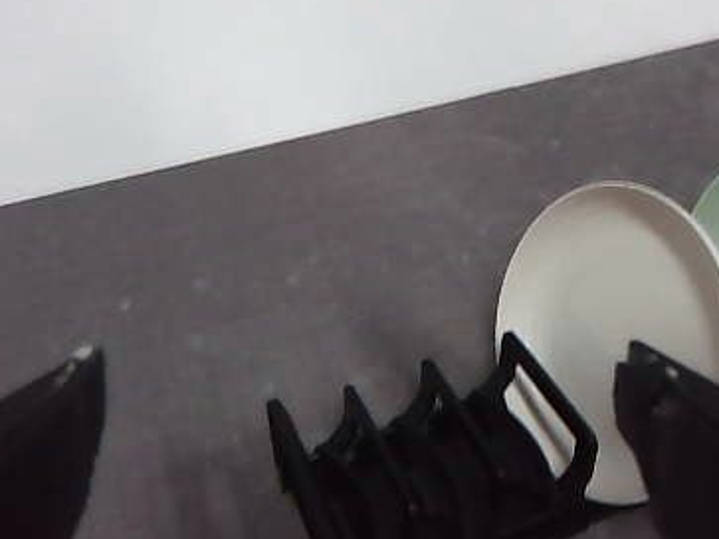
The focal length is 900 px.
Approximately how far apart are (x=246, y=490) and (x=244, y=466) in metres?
0.02

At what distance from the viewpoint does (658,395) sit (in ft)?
0.39

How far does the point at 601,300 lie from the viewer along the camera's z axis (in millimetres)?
606

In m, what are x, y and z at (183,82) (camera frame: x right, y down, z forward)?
(-0.176, -0.187, 0.888)

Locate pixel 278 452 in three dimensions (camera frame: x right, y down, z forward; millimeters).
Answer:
(-54, 122, 614)

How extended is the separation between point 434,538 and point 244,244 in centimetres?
35.0

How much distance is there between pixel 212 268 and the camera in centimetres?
80.4

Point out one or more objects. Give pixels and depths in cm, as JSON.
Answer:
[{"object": "cream-white plate", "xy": [615, 312], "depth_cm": 59.7}]

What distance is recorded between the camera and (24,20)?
0.80 metres

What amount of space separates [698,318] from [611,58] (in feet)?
1.93

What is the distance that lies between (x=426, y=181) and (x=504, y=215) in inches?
3.62

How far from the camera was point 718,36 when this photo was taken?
107.6cm

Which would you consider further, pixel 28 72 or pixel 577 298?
pixel 28 72

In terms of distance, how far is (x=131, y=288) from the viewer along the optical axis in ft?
2.58

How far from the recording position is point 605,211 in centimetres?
59.5

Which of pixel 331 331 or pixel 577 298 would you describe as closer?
pixel 577 298

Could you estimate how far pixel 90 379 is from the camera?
0.411 ft

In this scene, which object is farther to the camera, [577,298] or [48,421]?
[577,298]
